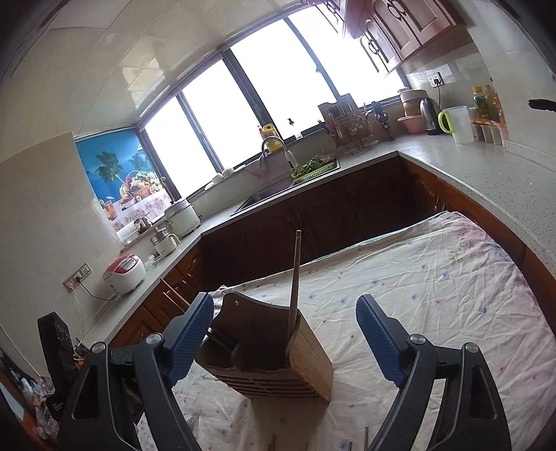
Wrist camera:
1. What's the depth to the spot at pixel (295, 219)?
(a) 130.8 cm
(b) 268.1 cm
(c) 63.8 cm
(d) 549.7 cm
(a)
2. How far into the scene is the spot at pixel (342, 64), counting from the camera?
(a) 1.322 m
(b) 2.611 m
(a)
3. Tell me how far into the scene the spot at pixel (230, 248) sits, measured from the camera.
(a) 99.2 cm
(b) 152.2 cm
(b)
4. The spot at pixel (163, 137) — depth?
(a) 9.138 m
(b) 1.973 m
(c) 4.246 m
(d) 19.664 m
(b)
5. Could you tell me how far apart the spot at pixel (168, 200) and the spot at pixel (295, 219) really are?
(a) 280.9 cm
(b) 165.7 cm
(b)
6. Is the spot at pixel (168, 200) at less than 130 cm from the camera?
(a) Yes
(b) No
(b)
